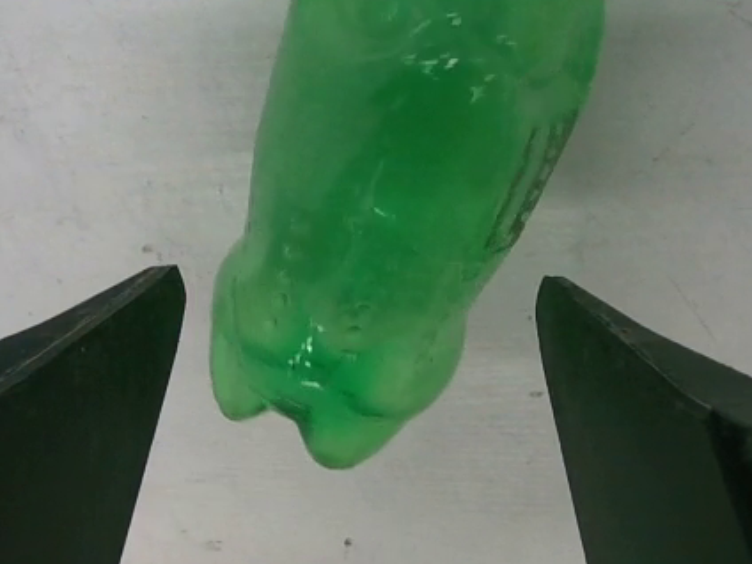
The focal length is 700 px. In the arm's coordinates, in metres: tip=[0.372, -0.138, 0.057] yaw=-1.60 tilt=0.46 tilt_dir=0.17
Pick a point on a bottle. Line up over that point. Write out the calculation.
Bottle: pixel (437, 66)
Where the gripper would land: (356, 288)
Offset right in the picture ≈ 0.016 m
Offset up in the picture ≈ 0.050 m
Picture right, in the arm's axes = (cos(yaw), sin(yaw)) = (cos(-1.60), sin(-1.60)) = (-0.029, -1.000)
Picture up, in the arm's axes = (-sin(yaw), cos(yaw)) = (1.000, -0.029)
Move = offset right · picture right + offset up · picture up = 0.016 · (-0.029, -1.000) + 0.050 · (1.000, -0.029) = (0.050, -0.017) m
Goal = tip + move = (0.372, -0.138) + (0.050, -0.017) = (0.422, -0.155) m
Length of the move = √(0.050² + (-0.017)²) = 0.053 m
Already lined up (within 0.02 m)? 0.053 ≥ 0.02, so no
